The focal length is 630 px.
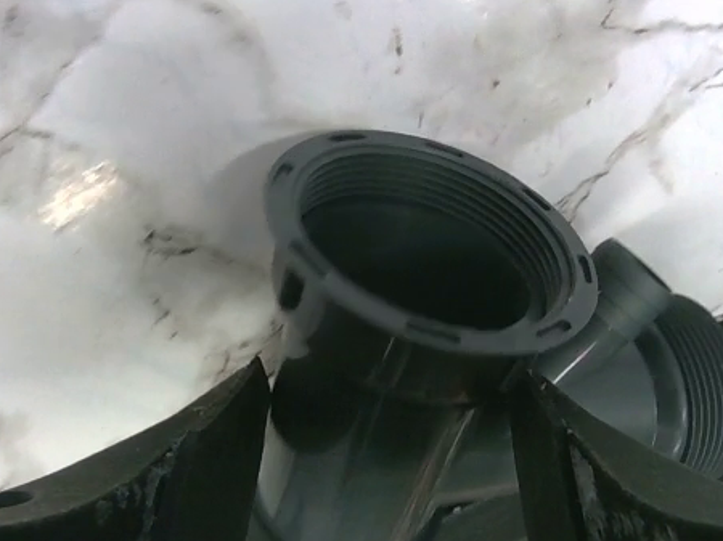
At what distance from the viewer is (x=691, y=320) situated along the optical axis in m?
0.17

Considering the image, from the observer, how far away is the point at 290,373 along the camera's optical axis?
139mm

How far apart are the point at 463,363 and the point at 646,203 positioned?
97 millimetres

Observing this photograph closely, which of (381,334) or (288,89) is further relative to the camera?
(288,89)

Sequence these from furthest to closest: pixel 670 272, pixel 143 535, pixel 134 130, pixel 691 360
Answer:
1. pixel 670 272
2. pixel 691 360
3. pixel 134 130
4. pixel 143 535

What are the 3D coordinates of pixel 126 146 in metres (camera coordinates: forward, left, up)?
(0.142, 0.051, 0.027)

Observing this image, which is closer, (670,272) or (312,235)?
(312,235)

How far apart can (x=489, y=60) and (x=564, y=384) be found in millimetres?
81

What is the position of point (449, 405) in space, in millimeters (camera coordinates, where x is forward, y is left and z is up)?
(126, -18, -27)

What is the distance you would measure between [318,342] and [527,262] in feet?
0.18

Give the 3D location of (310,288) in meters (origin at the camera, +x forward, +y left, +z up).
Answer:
(0.117, 0.009, -0.003)

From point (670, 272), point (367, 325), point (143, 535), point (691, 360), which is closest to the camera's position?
point (143, 535)

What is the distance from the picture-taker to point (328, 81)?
143mm

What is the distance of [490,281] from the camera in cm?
15.5

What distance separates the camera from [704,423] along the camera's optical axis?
0.16m

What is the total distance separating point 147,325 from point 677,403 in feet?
0.47

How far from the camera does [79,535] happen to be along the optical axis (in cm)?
6.9

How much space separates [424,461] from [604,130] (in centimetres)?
9.8

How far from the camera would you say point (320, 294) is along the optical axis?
11.7 cm

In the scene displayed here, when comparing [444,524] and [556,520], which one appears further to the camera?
[444,524]

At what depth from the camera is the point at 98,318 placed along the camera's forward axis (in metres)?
0.16

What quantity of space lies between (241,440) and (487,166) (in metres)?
0.09

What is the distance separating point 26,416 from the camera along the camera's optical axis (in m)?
0.18
